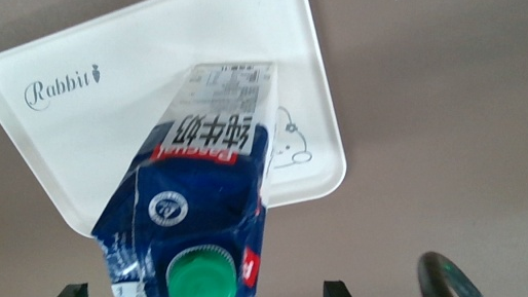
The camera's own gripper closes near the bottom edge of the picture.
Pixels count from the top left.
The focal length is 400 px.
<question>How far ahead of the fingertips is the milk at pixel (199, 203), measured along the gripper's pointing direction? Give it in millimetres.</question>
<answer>The milk at pixel (199, 203): 23 millimetres.</answer>
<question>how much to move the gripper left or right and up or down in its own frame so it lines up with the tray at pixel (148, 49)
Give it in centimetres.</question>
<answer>You'd move 6 centimetres left and 12 centimetres up.</answer>
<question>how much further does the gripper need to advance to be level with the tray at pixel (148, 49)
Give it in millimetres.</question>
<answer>Around 184 millimetres forward.</answer>
